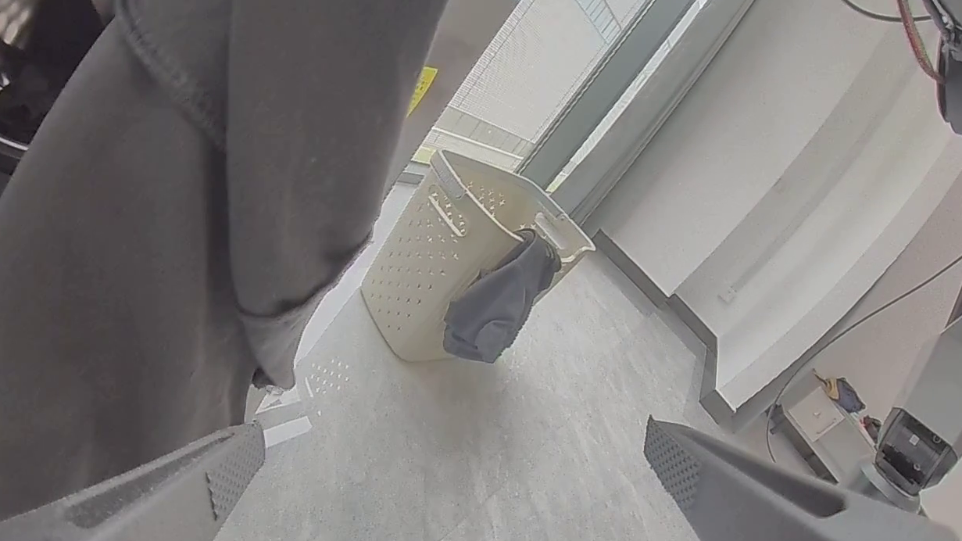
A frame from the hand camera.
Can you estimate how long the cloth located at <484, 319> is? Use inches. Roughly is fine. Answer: Approximately 9 inches
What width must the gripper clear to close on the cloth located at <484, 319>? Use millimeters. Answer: Approximately 97 millimeters
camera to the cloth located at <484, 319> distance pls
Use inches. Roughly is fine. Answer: Approximately 24 inches
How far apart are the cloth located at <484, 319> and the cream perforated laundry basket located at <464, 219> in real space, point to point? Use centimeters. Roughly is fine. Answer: Approximately 16 centimeters
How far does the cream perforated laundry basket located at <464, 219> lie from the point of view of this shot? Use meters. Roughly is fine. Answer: Approximately 0.65 meters
